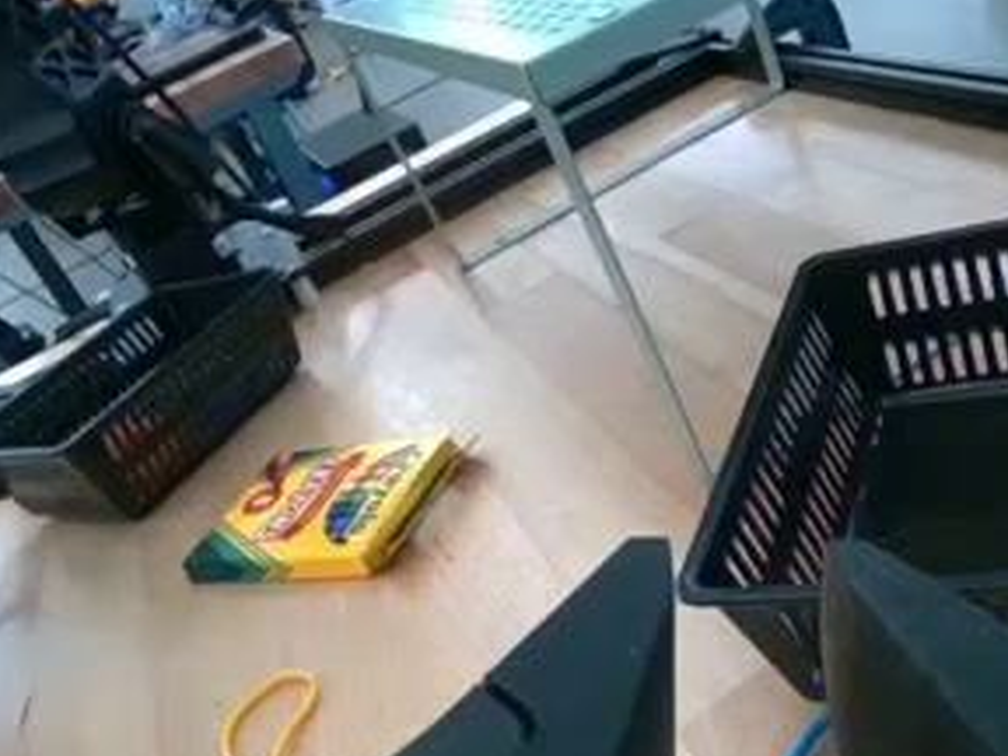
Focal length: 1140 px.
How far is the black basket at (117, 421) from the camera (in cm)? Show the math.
Real size ≈ 16.6 cm
Opposite edges: (17, 503), (289, 294)
Size in pixels = √((289 − 17)² + (503 − 294)²) = 343 px
Distance from the camera = focal length × real size ÷ size in pixels = 1140 × 16.6 ÷ 343 = 55.2 cm
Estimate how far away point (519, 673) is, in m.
0.07
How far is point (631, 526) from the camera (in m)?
0.38
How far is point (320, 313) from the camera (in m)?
0.67
